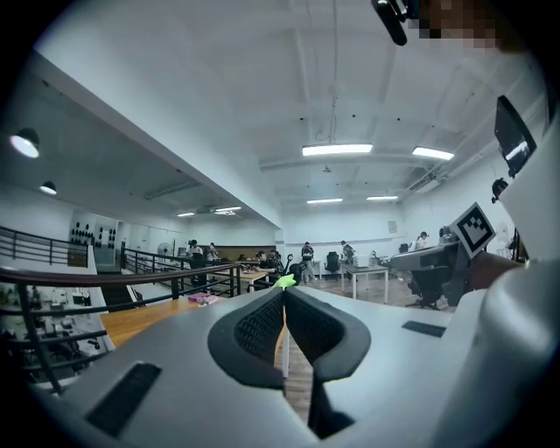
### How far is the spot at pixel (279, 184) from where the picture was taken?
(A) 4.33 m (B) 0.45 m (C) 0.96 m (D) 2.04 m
(A)

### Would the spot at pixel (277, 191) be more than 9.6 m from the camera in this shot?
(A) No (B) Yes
(A)

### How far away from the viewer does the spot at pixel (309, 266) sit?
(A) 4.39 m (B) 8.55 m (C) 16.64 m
(A)

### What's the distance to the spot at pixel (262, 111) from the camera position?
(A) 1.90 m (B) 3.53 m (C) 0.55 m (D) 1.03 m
(A)

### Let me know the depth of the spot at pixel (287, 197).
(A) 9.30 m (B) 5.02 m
(B)

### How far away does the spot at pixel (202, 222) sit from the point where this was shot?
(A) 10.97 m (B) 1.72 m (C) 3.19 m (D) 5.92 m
(D)

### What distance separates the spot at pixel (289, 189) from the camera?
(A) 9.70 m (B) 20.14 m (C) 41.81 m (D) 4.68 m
(D)

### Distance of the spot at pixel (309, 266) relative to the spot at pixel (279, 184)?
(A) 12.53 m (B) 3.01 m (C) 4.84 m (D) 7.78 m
(B)

